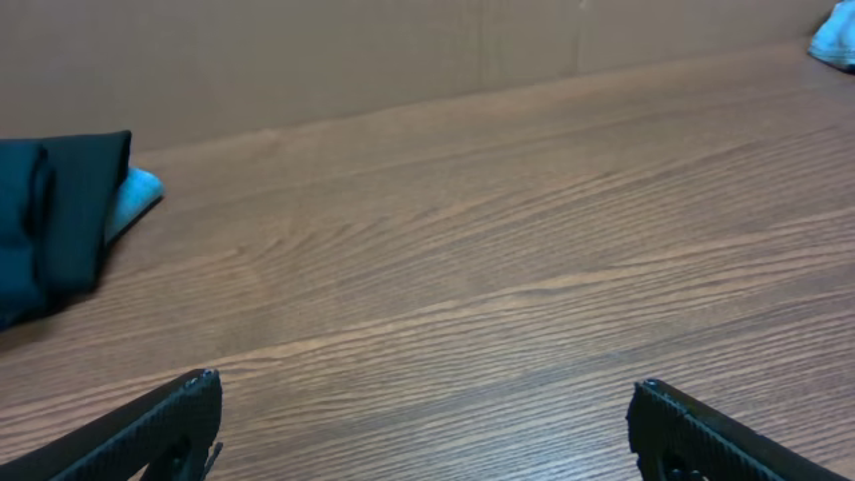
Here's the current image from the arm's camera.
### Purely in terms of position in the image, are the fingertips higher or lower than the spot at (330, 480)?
Higher

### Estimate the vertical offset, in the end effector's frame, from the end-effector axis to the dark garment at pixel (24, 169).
Down 2.3 cm

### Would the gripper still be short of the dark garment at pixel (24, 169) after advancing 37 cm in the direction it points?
No

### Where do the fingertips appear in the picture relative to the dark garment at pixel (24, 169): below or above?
Below

